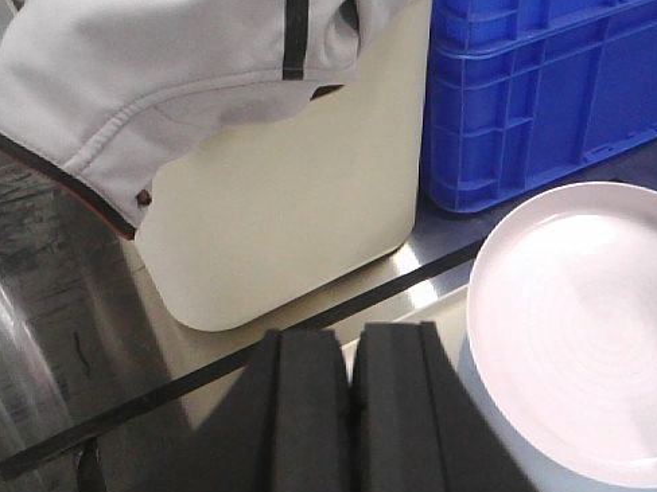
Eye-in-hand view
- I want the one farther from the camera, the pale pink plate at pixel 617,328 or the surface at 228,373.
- The surface at 228,373.
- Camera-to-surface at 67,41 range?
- 27.3 centimeters.
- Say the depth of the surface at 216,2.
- 26.7 centimeters.
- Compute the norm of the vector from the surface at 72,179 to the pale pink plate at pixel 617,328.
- 32.1 centimeters.
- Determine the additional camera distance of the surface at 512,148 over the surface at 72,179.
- 27.9 centimeters.
